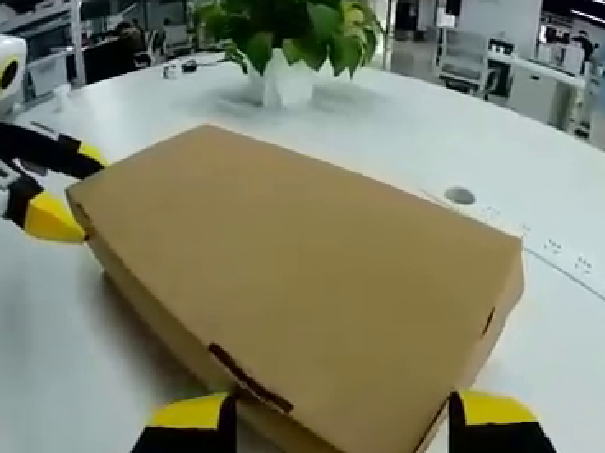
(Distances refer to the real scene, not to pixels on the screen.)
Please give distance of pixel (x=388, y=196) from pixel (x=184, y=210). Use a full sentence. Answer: The straight-line distance between pixel (x=388, y=196) and pixel (x=184, y=210) is 12.1 centimetres.
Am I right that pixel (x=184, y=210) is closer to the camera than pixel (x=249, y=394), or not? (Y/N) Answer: N
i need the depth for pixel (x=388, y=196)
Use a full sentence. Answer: Seen from the camera, pixel (x=388, y=196) lies at a depth of 19.9 centimetres.
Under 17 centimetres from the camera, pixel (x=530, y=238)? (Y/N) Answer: N
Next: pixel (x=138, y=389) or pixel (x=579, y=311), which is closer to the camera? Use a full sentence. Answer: Of pixel (x=579, y=311) and pixel (x=138, y=389), the one nearer the lens is pixel (x=138, y=389).
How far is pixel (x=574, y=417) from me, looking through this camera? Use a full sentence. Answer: The z-distance from the camera to pixel (x=574, y=417) is 15.4 centimetres.
